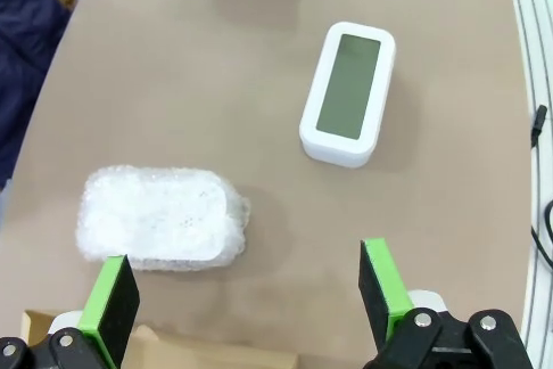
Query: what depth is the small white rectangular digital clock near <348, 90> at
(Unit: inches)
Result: 14.8in
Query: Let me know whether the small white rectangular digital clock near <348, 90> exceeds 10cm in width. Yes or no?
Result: No
